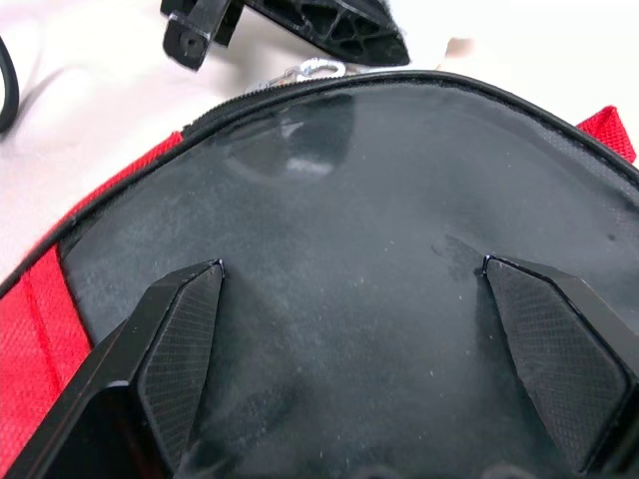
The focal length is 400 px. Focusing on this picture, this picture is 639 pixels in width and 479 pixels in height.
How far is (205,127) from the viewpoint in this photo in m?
0.120

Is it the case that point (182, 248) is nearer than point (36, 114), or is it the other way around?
point (182, 248)

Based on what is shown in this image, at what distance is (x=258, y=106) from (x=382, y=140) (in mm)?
40

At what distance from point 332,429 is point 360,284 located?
3.5cm

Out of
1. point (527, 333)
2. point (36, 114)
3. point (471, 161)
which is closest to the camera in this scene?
point (527, 333)

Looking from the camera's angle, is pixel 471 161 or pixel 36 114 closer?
pixel 471 161

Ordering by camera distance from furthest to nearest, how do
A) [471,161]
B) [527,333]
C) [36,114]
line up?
[36,114] → [471,161] → [527,333]

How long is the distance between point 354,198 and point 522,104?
64 millimetres

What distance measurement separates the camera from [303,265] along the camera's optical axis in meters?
0.106

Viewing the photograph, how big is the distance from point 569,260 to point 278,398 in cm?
8.4

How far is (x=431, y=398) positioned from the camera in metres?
0.090

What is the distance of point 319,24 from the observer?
13.3 centimetres

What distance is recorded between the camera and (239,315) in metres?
0.100

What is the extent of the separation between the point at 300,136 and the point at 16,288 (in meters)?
0.091

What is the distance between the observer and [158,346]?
65mm

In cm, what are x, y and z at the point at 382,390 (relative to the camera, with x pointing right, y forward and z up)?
(1.6, 9.1, -3.5)

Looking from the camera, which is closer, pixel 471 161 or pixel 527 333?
pixel 527 333

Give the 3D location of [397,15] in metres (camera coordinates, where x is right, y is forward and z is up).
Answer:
(0.029, 0.139, 0.080)

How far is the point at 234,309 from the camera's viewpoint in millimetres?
100

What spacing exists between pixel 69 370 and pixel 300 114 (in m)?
0.094

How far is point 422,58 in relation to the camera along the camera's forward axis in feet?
0.489

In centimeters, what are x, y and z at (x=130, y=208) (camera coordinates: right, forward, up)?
(-5.1, 10.9, 0.9)

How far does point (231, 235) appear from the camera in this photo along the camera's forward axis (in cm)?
10.9
